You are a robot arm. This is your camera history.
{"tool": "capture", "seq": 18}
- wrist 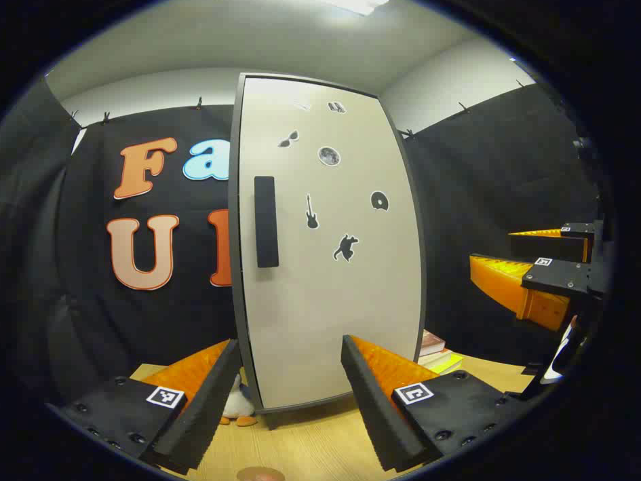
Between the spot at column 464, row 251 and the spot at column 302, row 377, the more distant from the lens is the spot at column 464, row 251.
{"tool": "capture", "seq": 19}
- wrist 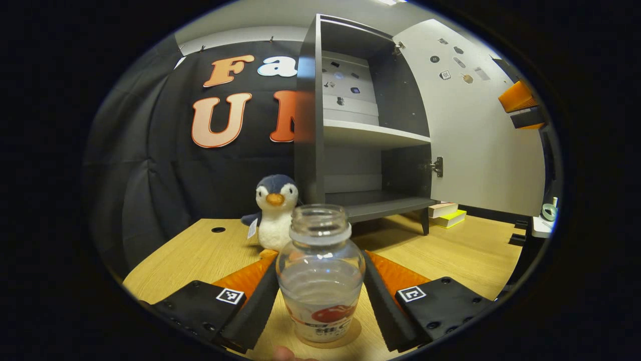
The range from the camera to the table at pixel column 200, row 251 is 317 mm.
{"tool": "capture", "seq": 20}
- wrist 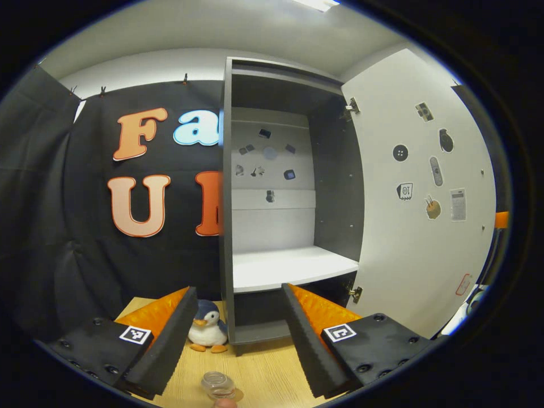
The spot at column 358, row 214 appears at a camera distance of 457 mm.
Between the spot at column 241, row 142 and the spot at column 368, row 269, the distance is 604 mm.
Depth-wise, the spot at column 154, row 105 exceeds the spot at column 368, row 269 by 269 mm.
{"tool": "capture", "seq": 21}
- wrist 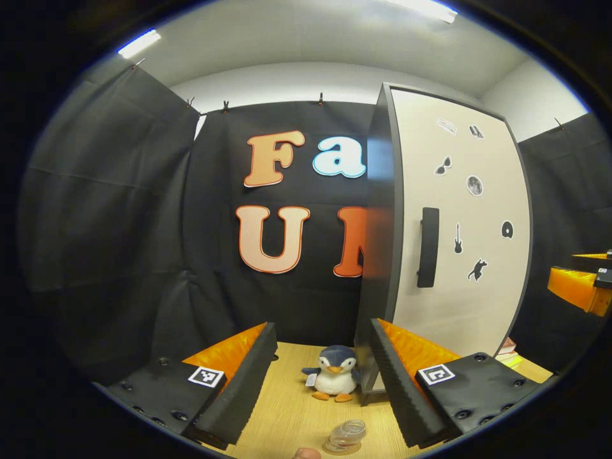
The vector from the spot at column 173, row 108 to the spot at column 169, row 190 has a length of 484 mm.
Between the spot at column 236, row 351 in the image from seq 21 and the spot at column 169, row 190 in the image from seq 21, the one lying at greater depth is the spot at column 169, row 190 in the image from seq 21.
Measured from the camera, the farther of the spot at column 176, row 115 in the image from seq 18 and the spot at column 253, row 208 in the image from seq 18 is the spot at column 176, row 115 in the image from seq 18.
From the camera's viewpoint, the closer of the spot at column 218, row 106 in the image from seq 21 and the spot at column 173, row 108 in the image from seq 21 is the spot at column 173, row 108 in the image from seq 21.
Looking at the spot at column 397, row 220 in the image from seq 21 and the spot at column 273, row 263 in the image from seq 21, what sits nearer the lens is the spot at column 397, row 220 in the image from seq 21.
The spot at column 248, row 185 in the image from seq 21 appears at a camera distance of 841 mm.
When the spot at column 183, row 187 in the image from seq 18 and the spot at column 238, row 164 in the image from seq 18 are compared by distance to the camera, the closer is the spot at column 238, row 164 in the image from seq 18.
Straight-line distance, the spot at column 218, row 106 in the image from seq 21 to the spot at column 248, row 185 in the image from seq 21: 689 mm.
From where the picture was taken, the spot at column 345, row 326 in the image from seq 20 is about 74 mm away.
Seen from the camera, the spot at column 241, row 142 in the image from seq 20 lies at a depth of 609 mm.
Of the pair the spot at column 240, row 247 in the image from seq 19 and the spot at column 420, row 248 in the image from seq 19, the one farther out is the spot at column 240, row 247 in the image from seq 19.
